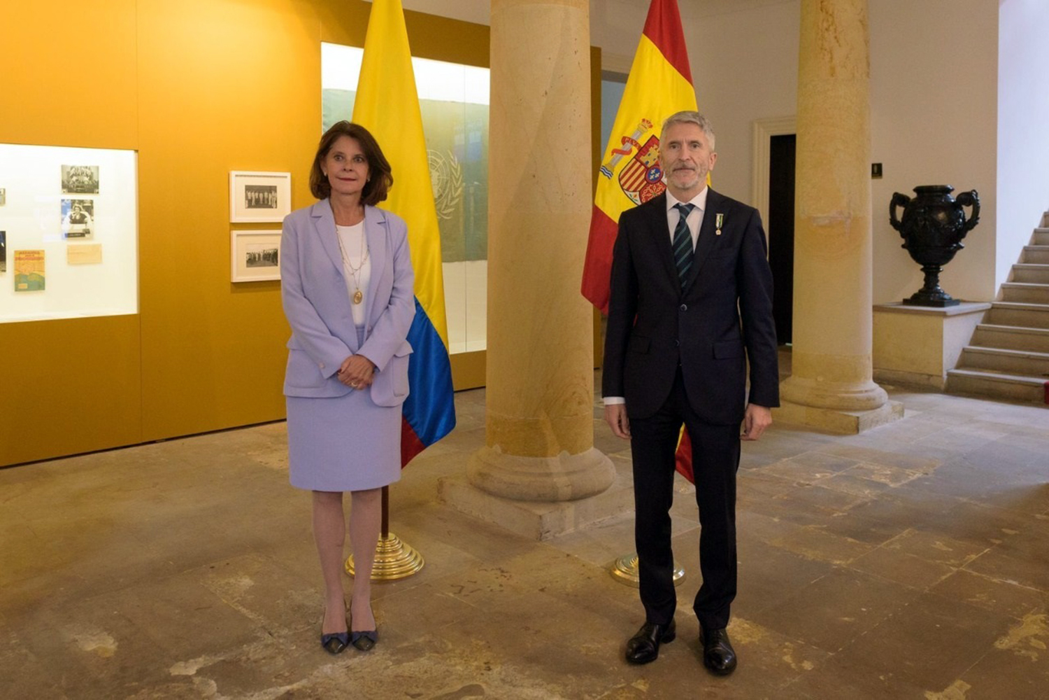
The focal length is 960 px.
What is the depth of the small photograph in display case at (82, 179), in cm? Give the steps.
Edges: (60, 179), (99, 179)
Real size: about 24.6 cm
Size in pixels = 99 - 60 = 39 px
Distance = focal length * real size / size in pixels = 960 * 24.6 / 39 = 605.5 cm
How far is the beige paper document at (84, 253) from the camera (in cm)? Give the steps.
Edges: (66, 254), (102, 253)
Real size: about 22.9 cm
Size in pixels = sqrt((102 - 66)^2 + (254 - 253)^2) = 36 px
Distance = focal length * real size / size in pixels = 960 * 22.9 / 36 = 610.7 cm
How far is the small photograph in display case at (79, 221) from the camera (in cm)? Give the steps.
Edges: (77, 198), (77, 238)
Real size: about 25.0 cm
Size in pixels = 238 - 198 = 40 px
Distance = focal length * real size / size in pixels = 960 * 25.0 / 40 = 600.0 cm
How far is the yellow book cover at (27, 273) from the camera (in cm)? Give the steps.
Edges: (29, 249), (29, 292)
Real size: about 26.2 cm
Size in pixels = 292 - 249 = 43 px
Distance = focal length * real size / size in pixels = 960 * 26.2 / 43 = 584.9 cm
